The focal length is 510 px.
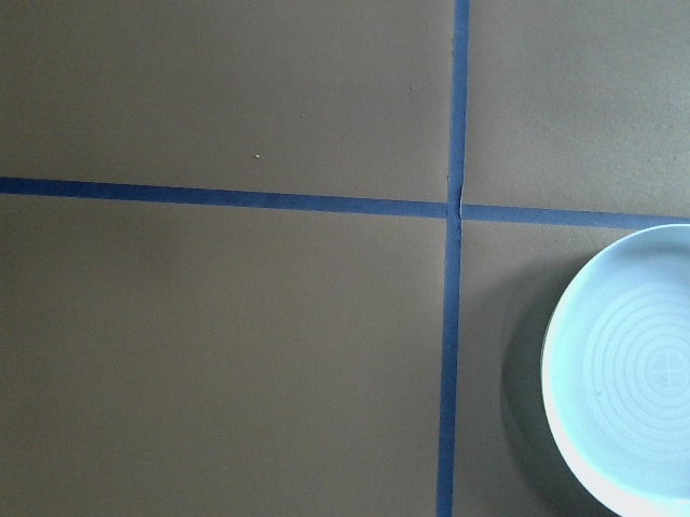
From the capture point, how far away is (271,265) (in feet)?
1.030

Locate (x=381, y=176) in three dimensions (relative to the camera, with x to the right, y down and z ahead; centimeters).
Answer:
(2.3, -5.9, 32.3)

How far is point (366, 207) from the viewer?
32.1 cm

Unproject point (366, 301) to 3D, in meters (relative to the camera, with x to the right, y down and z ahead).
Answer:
(0.013, 0.020, 0.316)

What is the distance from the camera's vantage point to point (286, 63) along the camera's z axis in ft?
1.062

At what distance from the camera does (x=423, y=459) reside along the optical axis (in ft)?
1.022

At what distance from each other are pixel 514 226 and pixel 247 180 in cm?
17.3

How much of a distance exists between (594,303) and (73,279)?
1.047 ft

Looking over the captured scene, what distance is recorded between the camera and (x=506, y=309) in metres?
0.322

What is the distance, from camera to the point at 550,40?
0.337 meters

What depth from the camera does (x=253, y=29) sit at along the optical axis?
1.062ft

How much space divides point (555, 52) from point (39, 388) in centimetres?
38.7

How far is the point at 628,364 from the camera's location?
31.8 cm

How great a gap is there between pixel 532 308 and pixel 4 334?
321mm

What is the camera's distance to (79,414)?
11.76 inches

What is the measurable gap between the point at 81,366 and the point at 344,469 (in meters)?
0.169

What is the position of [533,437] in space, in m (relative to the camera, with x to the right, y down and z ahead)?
(0.118, 0.106, 0.317)

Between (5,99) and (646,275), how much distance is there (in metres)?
0.411
